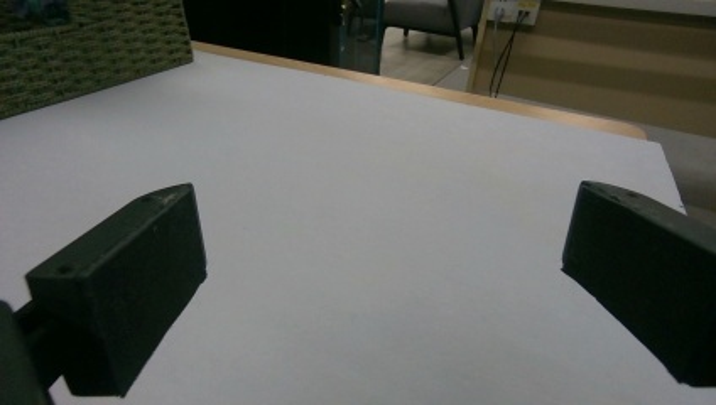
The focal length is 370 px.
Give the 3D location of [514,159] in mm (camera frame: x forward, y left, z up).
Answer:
(335, -143, 39)

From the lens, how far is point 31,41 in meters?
0.371

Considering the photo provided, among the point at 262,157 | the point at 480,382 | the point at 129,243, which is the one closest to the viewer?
the point at 129,243

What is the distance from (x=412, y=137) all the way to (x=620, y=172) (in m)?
0.186

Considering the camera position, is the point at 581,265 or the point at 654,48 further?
the point at 654,48

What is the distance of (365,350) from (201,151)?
0.798 ft

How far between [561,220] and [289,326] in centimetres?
20.4

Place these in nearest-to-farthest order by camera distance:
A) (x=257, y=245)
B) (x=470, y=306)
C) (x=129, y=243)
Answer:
(x=129, y=243) → (x=470, y=306) → (x=257, y=245)

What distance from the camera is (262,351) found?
0.176 metres

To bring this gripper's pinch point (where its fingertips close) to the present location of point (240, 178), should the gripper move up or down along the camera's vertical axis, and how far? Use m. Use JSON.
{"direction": "up", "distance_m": 0.027}

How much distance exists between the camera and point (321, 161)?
1.066ft

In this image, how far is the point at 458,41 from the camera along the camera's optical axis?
3.136 metres

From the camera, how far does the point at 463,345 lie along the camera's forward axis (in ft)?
0.596

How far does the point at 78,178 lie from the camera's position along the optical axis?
29.0cm

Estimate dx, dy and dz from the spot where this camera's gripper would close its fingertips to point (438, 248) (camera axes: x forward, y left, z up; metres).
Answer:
(0.125, -0.043, -0.023)

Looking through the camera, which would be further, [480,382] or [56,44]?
[56,44]

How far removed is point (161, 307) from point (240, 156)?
0.273 meters

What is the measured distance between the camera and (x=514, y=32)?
1.378 meters

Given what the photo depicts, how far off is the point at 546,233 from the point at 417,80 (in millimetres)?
2657

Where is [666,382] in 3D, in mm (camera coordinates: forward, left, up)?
(167, -141, -82)

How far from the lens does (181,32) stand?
515 mm

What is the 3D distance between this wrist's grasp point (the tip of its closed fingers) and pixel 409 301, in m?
0.105

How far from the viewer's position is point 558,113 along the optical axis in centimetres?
47.7

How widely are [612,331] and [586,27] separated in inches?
57.08

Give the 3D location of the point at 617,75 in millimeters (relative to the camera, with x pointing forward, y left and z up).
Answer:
(1310, -934, 459)

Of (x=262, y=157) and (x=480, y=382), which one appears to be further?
(x=262, y=157)

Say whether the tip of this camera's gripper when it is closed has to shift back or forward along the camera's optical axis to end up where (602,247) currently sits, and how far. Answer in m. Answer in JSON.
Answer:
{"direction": "back", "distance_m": 0.031}
